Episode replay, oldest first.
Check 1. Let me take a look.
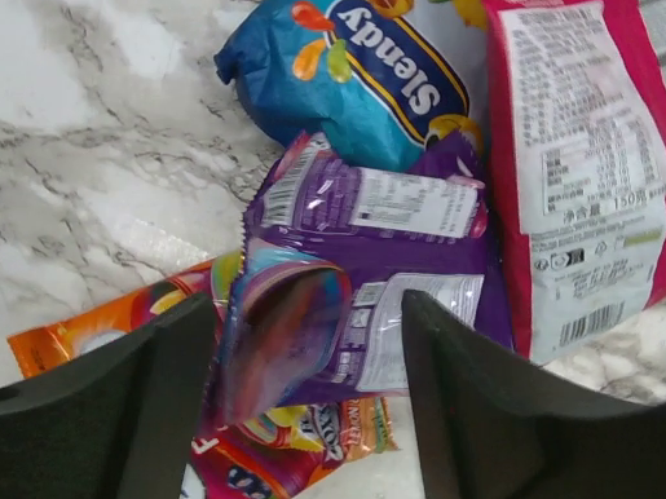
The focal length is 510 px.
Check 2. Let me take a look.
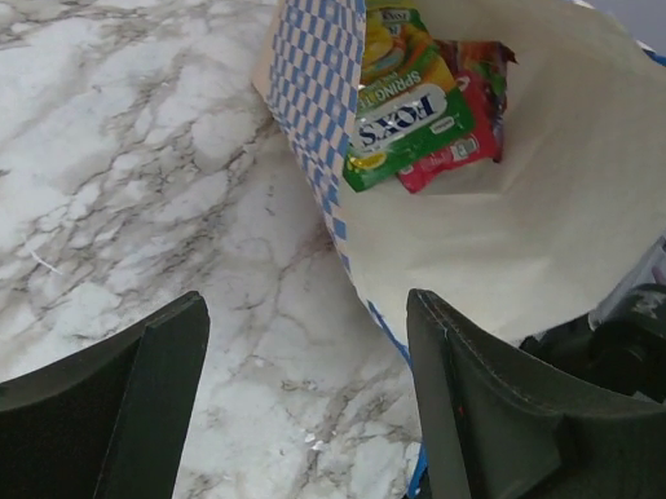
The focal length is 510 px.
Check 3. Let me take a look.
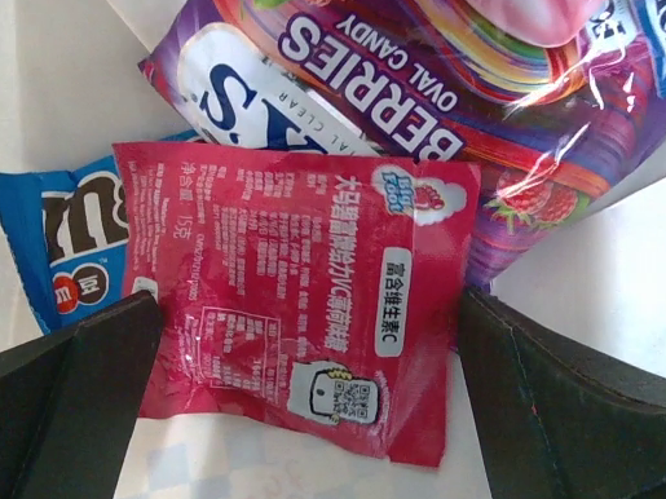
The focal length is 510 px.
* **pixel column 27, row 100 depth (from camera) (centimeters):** 21.0
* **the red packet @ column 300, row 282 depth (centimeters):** 13.4
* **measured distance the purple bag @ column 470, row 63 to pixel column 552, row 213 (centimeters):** 4.2
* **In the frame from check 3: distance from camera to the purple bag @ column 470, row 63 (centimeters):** 11.6
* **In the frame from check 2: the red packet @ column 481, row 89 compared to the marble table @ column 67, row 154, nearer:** marble table
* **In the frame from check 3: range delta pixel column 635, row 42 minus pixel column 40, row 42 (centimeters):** -10.0
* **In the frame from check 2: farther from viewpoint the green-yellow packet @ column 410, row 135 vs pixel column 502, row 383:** green-yellow packet @ column 410, row 135
